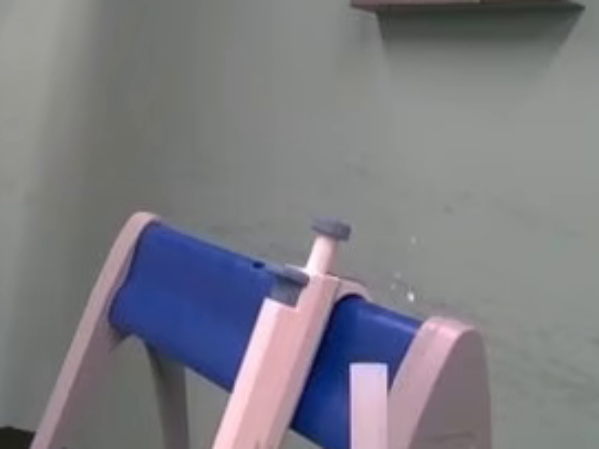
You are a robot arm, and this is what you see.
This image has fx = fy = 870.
Operator: For this photo, is the spot at (423, 111) or the spot at (20, 98) closer to the camera?
Robot: the spot at (423, 111)
Operator: For this photo, is the spot at (85, 388) or the spot at (169, 9) closer to the camera?
Robot: the spot at (85, 388)
Operator: The spot at (85, 388) from the spot at (20, 98), distance? Measure in centimeters. Round it.
Robot: Around 118 cm, point to point.
Operator: For the log: distance between the spot at (440, 131) and the spot at (169, 9)? Measure in centimeters. Round it.
Robot: Just about 55 cm.
Operator: What depth does the camera see the spot at (558, 102) at? Measure in centimeters. Round it.
Robot: The depth is 77 cm.
Operator: Estimate the distance between the camera and the spot at (447, 178). Measure in centimeters. Round it.
Robot: That's 86 cm.
Operator: Depth reading at the spot at (440, 131)? Measure in centimeters. Round it.
Robot: Around 87 cm.
